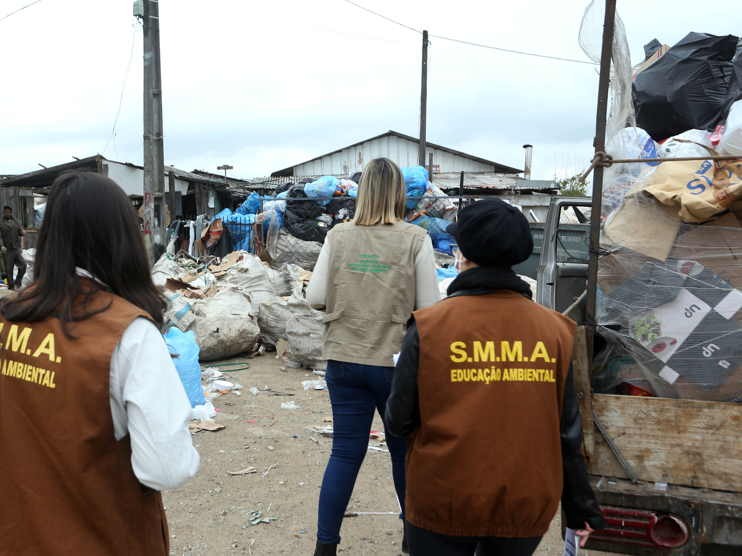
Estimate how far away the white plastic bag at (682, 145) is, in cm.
262.7
